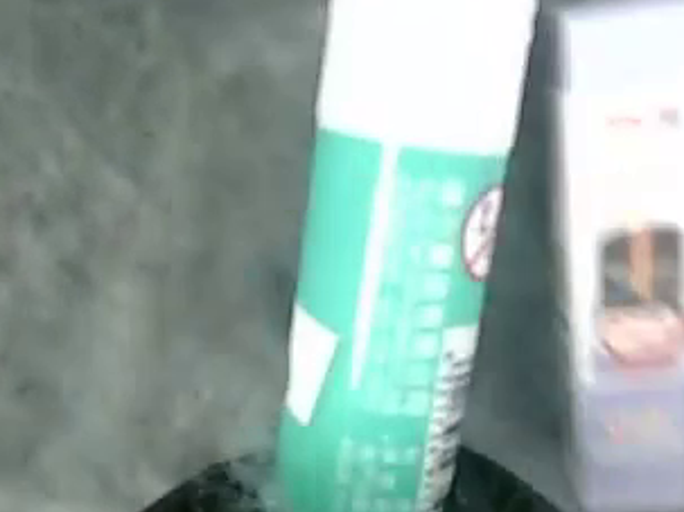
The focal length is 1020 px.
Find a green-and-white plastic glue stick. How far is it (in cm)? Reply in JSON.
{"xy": [393, 321], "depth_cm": 10.5}
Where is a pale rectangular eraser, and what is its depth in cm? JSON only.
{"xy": [637, 260], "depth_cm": 11.5}
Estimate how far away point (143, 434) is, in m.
0.13
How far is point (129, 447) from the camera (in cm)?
13.5
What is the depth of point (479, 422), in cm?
13.6
